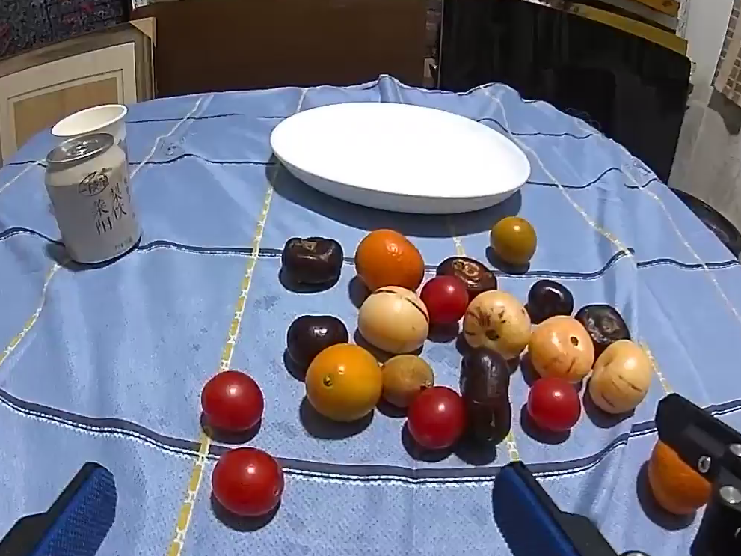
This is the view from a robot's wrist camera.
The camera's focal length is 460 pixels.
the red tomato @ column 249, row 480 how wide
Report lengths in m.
approximately 0.030 m
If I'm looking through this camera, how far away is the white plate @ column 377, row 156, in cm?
approximately 45.3 cm
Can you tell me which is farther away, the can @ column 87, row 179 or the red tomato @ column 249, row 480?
the can
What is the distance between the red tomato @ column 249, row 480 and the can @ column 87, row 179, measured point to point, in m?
approximately 0.235 m
